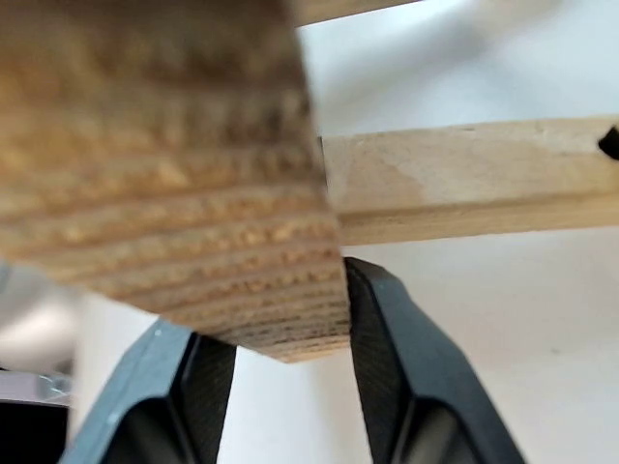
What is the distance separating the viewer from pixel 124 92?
0.037 m

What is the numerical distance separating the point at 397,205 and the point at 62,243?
80 mm

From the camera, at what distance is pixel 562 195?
0.087m

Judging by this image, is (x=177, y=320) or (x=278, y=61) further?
(x=177, y=320)

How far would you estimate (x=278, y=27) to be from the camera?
0.038 meters

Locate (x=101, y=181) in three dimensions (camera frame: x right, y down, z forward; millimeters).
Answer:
(-30, -10, 44)

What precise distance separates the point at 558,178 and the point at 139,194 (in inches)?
4.43

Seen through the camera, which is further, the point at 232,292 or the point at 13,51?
the point at 232,292

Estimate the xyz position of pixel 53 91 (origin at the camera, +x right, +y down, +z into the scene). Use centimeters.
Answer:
(-3.1, -1.9, 3.5)

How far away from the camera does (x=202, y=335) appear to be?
0.065 metres

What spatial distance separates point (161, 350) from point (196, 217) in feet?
0.098

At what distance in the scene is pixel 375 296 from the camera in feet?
0.215

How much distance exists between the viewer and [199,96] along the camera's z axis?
0.130 ft

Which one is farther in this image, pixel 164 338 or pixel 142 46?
pixel 164 338

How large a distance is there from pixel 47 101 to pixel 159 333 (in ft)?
0.149

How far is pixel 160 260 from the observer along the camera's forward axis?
5.7 cm

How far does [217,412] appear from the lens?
0.071 m

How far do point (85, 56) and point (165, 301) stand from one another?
4.3 cm

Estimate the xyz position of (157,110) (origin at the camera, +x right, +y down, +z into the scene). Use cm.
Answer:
(-2.0, -1.8, 3.9)

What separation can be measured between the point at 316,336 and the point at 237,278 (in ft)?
0.110

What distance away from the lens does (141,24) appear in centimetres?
3.4
